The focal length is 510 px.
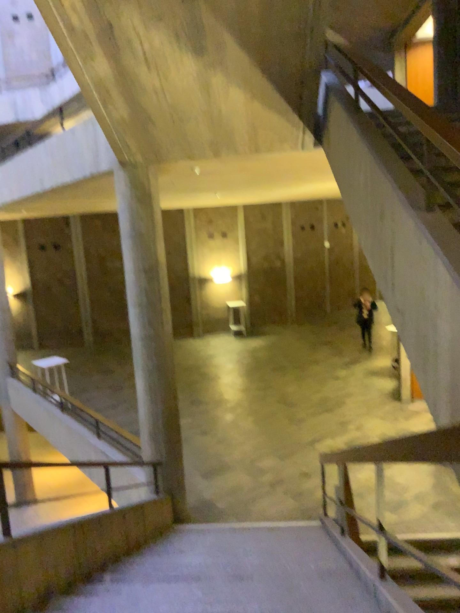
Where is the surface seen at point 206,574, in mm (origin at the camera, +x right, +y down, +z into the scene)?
(-173, 2073, 3844)

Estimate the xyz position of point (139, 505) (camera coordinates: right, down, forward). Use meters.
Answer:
(-0.86, 1.96, 4.86)

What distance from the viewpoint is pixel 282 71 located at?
4676 mm

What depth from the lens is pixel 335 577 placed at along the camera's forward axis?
3678 mm

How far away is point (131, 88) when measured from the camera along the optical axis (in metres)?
4.78

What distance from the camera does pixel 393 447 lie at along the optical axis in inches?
78.2

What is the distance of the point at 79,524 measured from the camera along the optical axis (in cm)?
348

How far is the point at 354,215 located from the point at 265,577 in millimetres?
2917

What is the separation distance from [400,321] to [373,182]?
93 cm

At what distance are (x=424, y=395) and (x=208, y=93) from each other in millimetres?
3635

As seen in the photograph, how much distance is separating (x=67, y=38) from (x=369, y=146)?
8.69ft

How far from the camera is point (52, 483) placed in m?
3.31

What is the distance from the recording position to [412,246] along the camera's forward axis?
100 inches

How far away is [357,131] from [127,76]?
2174 mm

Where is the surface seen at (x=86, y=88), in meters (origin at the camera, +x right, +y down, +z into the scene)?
(-1.34, -1.99, 4.80)

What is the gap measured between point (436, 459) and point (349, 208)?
9.42 feet

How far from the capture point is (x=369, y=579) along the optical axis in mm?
3252

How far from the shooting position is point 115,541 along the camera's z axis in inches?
165
